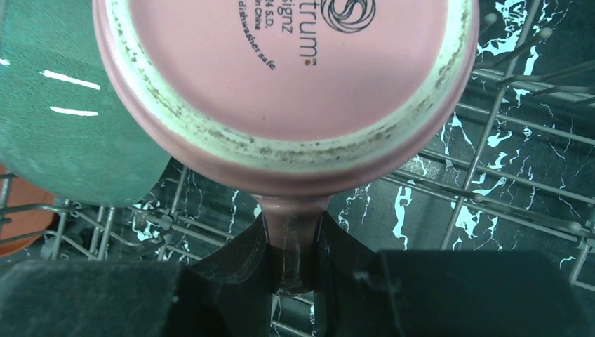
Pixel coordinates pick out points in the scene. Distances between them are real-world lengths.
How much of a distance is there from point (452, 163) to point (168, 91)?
250mm

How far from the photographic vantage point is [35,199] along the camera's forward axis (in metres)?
0.261

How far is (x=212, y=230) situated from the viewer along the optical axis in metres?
0.293

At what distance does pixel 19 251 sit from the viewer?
0.329 metres

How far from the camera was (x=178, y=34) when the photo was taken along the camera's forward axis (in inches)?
2.72

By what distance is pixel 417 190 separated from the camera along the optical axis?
0.264 m

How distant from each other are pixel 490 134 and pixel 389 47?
22.8 centimetres

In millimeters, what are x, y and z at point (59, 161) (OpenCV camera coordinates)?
(-127, -6, 159)

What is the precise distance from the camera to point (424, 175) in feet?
0.861

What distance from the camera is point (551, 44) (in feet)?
0.798

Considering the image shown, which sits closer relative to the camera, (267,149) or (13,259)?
(267,149)

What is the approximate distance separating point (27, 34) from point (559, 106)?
13.77 inches

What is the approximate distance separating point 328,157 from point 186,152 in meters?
0.033

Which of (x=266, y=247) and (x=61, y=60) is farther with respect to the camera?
(x=61, y=60)

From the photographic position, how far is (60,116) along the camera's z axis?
0.146 metres

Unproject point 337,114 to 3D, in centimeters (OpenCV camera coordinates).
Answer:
(0.9, -1.4, 7.2)

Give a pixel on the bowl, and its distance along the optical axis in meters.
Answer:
(63,140), 0.152 meters

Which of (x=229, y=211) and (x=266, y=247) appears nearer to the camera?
(x=266, y=247)
